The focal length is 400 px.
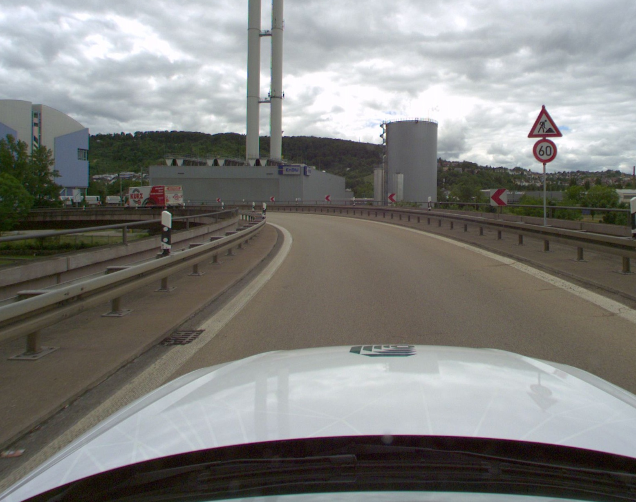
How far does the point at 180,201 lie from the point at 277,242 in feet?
136

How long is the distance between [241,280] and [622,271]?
6873 millimetres

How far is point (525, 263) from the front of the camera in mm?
7897

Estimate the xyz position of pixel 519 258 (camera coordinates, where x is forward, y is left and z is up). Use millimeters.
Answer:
(8341, -4478, -196)

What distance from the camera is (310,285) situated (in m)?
7.26

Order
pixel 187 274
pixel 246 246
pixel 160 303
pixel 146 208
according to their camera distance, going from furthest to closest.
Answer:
pixel 146 208
pixel 246 246
pixel 187 274
pixel 160 303

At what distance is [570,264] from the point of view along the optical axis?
23.4 ft

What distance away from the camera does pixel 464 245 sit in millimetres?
11163

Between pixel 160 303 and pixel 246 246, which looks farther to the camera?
pixel 246 246

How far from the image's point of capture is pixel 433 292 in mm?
6197

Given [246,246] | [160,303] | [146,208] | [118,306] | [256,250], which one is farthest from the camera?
[146,208]

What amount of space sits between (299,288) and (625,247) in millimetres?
5400

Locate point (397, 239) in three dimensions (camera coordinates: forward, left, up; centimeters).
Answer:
(1360, -280, 39)

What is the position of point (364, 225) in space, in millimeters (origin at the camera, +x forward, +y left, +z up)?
(20492, -2482, 1296)

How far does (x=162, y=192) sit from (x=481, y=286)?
50737 mm

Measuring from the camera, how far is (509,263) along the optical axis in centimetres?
805

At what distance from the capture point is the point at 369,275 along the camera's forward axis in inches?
306

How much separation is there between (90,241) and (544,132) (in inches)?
3478

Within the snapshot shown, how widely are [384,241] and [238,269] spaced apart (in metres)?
5.90

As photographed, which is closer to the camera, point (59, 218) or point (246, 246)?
point (246, 246)

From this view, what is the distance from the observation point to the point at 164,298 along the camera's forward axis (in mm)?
6573

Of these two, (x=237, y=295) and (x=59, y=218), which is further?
(x=59, y=218)

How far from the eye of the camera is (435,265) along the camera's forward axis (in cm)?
830
